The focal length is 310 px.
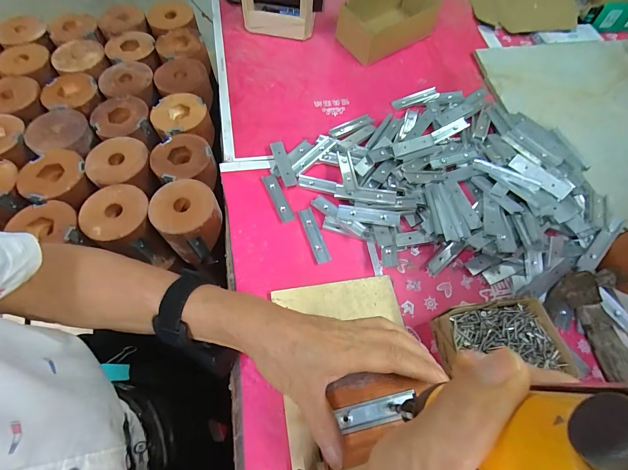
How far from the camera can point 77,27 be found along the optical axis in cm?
53.0

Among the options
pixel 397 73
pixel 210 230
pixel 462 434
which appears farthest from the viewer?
pixel 397 73

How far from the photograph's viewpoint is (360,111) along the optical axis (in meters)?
0.513

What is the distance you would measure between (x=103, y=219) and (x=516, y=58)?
0.744m

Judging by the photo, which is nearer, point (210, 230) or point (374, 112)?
point (210, 230)

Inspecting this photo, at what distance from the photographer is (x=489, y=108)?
52.8 centimetres

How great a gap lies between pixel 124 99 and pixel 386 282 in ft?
1.485

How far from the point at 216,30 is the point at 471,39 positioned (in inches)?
19.60

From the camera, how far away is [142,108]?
1.488 ft

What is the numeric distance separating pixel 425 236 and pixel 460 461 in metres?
0.316

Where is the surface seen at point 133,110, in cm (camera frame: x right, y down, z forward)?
(-26.1, -17.9, 45.1)

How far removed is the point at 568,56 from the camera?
58.8 cm

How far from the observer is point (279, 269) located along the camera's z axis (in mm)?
384

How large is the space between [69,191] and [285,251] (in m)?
0.277

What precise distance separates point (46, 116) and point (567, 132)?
2.624ft

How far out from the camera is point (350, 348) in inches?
9.40

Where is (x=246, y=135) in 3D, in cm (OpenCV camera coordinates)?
(-10.0, -14.7, 46.3)

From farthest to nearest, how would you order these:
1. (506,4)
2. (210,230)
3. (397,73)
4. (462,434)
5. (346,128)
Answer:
(506,4) > (397,73) > (346,128) > (210,230) > (462,434)

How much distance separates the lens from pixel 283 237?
40.5cm

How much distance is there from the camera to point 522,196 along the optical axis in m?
0.405

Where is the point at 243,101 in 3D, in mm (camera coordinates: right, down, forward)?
(-112, -211, 495)

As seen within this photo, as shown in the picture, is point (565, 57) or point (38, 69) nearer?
point (38, 69)

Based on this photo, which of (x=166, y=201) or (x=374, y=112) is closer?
(x=166, y=201)
